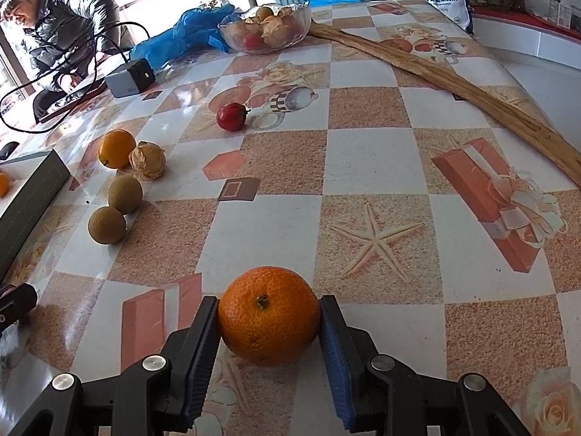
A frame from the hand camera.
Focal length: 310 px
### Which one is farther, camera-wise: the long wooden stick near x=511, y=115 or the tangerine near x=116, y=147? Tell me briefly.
The tangerine, by depth.

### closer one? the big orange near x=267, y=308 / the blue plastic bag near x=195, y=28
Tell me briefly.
Should be the big orange.

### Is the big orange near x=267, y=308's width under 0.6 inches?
Nope

